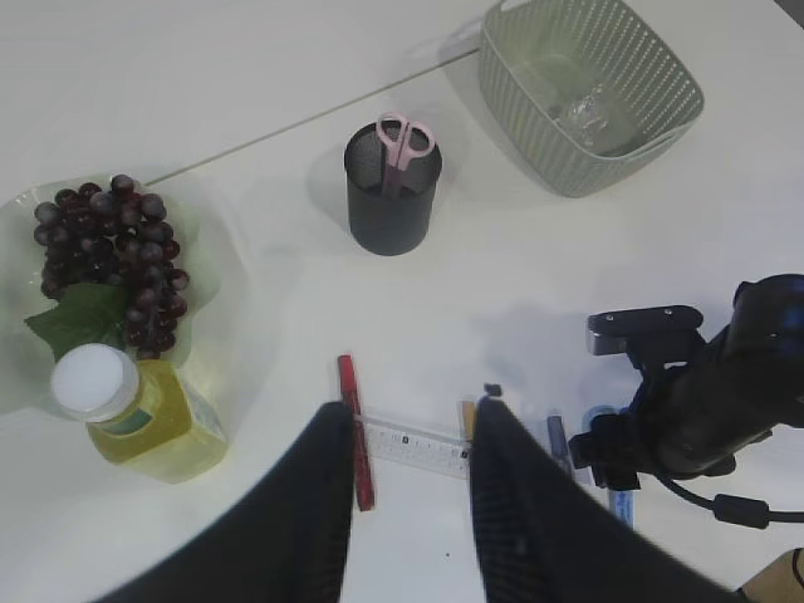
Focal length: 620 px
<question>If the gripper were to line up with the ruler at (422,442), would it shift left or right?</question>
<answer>right</answer>
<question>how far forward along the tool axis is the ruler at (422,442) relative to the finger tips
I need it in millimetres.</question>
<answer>340 millimetres</answer>
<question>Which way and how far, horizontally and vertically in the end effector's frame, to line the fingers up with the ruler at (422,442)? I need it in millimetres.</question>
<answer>right 12 millimetres; down 244 millimetres</answer>
